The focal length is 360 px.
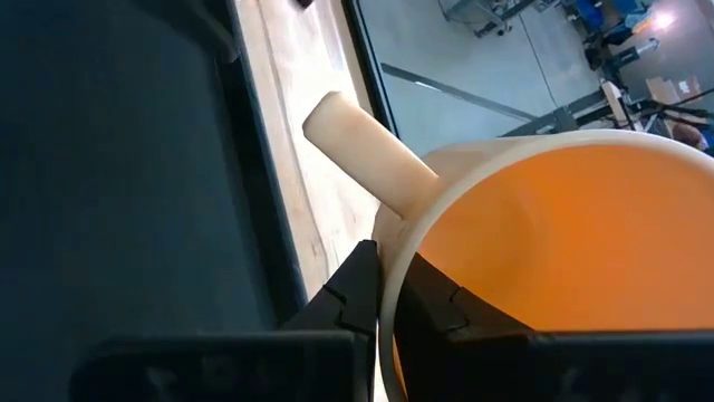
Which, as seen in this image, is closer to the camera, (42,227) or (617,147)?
(617,147)

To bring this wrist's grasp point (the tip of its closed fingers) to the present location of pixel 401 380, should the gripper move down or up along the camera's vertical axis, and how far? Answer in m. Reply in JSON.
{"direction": "down", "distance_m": 0.024}

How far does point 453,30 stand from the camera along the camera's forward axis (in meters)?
3.14

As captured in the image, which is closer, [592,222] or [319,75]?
[592,222]

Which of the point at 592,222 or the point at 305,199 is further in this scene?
the point at 305,199

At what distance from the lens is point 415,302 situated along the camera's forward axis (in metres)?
0.07

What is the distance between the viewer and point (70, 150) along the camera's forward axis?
0.737 feet

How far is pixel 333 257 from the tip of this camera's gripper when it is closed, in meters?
0.23

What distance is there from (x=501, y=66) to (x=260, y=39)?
3814 millimetres

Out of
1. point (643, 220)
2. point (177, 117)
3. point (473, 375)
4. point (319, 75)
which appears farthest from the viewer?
point (319, 75)

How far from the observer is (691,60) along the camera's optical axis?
3273mm

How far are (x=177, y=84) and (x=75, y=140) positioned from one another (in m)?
0.09

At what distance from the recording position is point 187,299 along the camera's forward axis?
243 mm

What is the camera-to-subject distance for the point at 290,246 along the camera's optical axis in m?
0.29

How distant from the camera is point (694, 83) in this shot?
3.22 m

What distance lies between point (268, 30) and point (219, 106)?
122 mm

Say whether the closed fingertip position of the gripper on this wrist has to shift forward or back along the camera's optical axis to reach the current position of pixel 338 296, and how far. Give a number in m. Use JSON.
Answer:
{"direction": "back", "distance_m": 0.038}

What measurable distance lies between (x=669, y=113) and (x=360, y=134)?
12.118 ft

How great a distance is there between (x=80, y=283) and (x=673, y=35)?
4811 millimetres

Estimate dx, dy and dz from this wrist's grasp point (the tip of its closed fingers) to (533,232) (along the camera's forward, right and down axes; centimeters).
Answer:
(2.3, 5.4, -0.6)

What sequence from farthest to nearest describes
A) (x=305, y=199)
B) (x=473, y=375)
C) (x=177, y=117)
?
(x=305, y=199) → (x=177, y=117) → (x=473, y=375)

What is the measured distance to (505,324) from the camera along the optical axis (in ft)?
0.20

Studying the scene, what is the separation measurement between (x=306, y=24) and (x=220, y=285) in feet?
1.02

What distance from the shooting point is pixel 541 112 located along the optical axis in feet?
13.07

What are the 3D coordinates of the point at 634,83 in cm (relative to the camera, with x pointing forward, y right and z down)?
(361.0, 278.6, -116.6)

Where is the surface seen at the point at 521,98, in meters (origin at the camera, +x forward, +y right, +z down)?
(3.717, 1.688, -1.032)

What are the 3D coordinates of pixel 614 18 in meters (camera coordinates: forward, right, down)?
(3.908, 2.798, -1.968)
